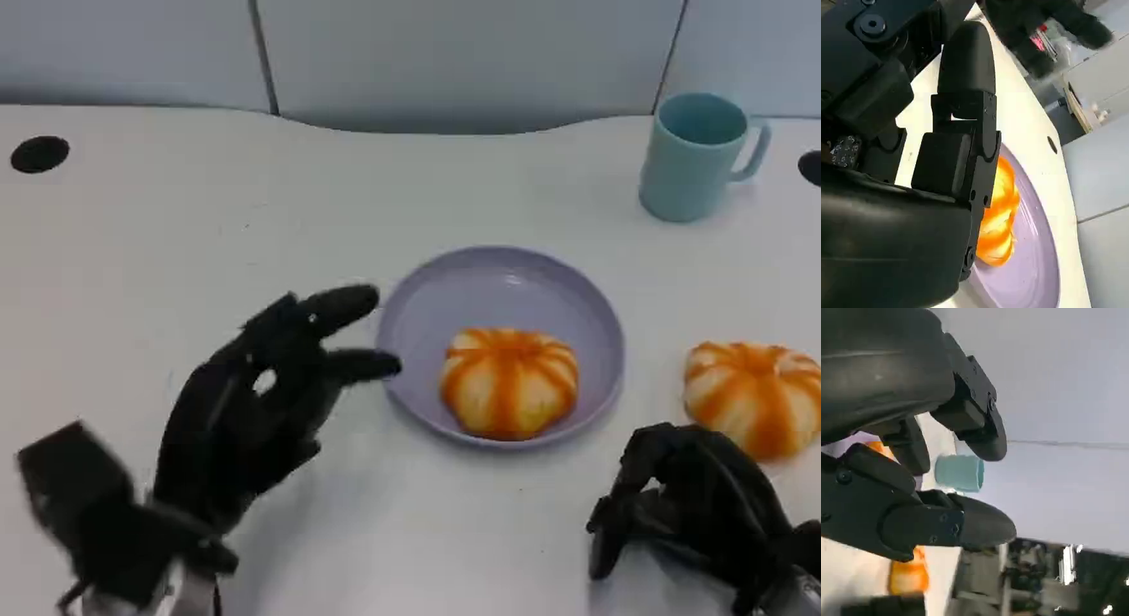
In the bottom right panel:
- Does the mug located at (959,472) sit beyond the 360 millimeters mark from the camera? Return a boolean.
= True
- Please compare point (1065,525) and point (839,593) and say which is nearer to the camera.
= point (839,593)
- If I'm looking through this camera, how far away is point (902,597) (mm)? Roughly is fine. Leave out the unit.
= 286
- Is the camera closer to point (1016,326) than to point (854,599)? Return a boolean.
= False
